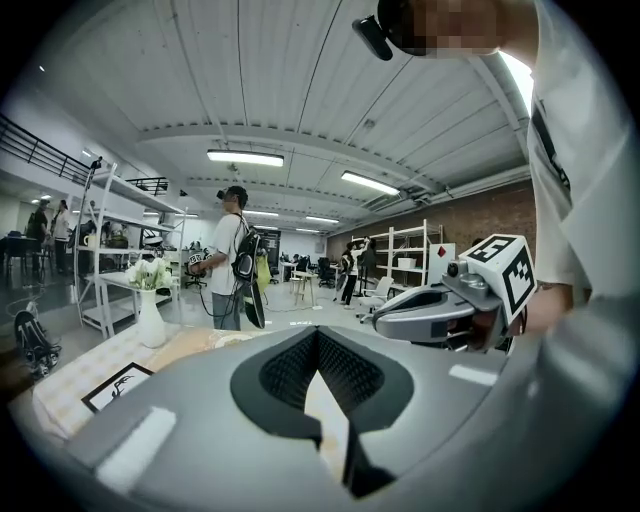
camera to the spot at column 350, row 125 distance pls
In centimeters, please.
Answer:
I'd say 169 cm.
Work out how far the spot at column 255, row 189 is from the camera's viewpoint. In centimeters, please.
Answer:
The camera is 357 cm from the spot at column 255, row 189.
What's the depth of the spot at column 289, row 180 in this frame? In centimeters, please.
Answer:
I'd say 344 cm.
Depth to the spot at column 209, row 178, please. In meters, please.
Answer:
3.14 m, roughly.
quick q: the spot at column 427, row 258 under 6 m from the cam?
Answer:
Yes
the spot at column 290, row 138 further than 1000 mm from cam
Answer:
Yes
